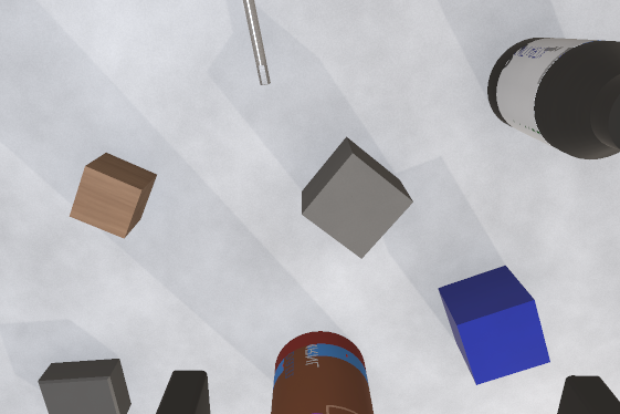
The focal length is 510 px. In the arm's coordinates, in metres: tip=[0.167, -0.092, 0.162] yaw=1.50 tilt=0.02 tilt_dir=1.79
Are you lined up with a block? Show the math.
Block: at (354, 198)
Going straight down, the gripper lands at: (331, 150)
Error right in the picture ≈ 0.010 m
Error up in the picture ≈ -0.015 m
Picture right, in the arm's axes = (cos(yaw), sin(yaw)) = (cos(1.50), sin(1.50)) = (0.071, 0.997)
Picture up, in the arm's axes = (-sin(yaw), cos(yaw)) = (-0.997, 0.071)
Move = error right · picture right + error up · picture up = 0.010 · (0.071, 0.997) + (-0.015) · (-0.997, 0.071) = (0.016, 0.009) m
Target = tip + move = (0.167, -0.092) + (0.016, 0.009) = (0.183, -0.083) m
Distance to move = √(0.016² + 0.009²) = 0.018 m
Lined up (within 0.02 m)? 0.018 < 0.02, so yes
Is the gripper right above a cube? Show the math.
Cube: at (113, 195)
Going straight down, the gripper lands at: (331, 150)
Error right in the picture ≈ -0.118 m
Error up in the picture ≈ -0.018 m
Picture right, in the arm's axes = (cos(yaw), sin(yaw)) = (cos(1.50), sin(1.50)) = (0.071, 0.997)
Picture up, in the arm's axes = (-sin(yaw), cos(yaw)) = (-0.997, 0.071)
Move = error right · picture right + error up · picture up = -0.118 · (0.071, 0.997) + (-0.018) · (-0.997, 0.071) = (0.010, -0.119) m
Target = tip + move = (0.167, -0.092) + (0.010, -0.119) = (0.177, -0.211) m
Distance to move = √(0.010² + (-0.119)²) = 0.119 m
Lined up (within 0.02 m)? 0.119 ≥ 0.02, so no
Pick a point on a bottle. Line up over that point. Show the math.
Bottle: at (580, 95)
Going straight down, the gripper lands at: (331, 150)
Error right in the picture ≈ 0.094 m
Error up in the picture ≈ 0.043 m
Picture right, in the arm's axes = (cos(yaw), sin(yaw)) = (cos(1.50), sin(1.50)) = (0.071, 0.997)
Picture up, in the arm's axes = (-sin(yaw), cos(yaw)) = (-0.997, 0.071)
Move = error right · picture right + error up · picture up = 0.094 · (0.071, 0.997) + 0.043 · (-0.997, 0.071) = (-0.036, 0.097) m
Target = tip + move = (0.167, -0.092) + (-0.036, 0.097) = (0.131, 0.005) m
Distance to move = √((-0.036)² + 0.097²) = 0.103 m
Lined up already (within 0.02 m)? 0.103 ≥ 0.02, so no
